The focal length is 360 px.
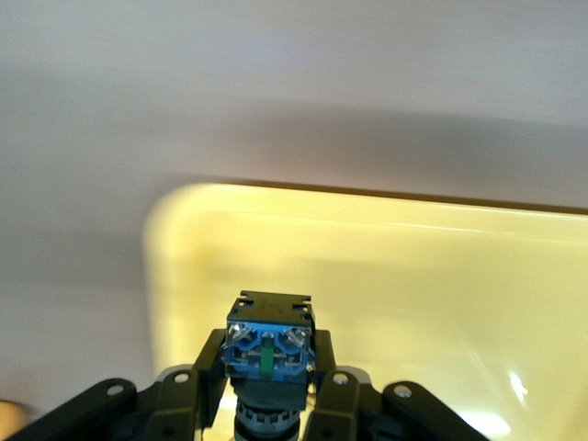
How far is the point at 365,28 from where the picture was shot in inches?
6.80

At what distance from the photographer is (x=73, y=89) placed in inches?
7.28

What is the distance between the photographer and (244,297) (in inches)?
6.23

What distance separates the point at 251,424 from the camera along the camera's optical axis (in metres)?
0.139

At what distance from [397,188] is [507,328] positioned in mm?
130

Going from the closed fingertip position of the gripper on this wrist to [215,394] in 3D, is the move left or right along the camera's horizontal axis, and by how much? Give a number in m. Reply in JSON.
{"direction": "left", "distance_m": 0.019}

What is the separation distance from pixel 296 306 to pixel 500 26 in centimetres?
16.6

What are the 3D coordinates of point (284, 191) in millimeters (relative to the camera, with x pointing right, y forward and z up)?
(-6, 193, 16)

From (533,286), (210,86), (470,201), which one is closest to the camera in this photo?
(210,86)

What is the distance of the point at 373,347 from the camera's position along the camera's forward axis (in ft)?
0.806

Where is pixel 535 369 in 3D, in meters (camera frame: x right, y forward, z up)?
(0.171, 0.252, -0.106)

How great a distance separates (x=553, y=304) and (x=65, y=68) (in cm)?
32.1

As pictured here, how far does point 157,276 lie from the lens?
22.5cm

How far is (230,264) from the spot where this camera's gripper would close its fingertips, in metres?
0.072

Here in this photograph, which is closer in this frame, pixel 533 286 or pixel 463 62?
pixel 463 62

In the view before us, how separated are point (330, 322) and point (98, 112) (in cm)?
18.7

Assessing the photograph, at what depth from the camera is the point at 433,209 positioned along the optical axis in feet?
0.635

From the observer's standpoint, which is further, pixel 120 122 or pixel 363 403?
pixel 120 122

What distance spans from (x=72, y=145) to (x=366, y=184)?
0.165 metres

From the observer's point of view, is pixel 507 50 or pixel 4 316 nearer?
pixel 507 50

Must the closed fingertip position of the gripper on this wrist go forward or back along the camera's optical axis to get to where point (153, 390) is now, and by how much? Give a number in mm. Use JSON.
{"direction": "back", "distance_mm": 47}

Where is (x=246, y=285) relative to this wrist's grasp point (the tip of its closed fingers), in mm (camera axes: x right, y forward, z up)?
(-21, 62, 20)

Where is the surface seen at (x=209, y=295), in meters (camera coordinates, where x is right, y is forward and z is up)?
(-0.055, 0.226, -0.047)

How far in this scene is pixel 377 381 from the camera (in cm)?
25.7

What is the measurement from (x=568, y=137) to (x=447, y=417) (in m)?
0.172

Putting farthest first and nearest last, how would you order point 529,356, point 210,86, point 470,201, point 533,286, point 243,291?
point 529,356 > point 533,286 > point 470,201 > point 210,86 > point 243,291

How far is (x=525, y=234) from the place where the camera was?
0.211 meters
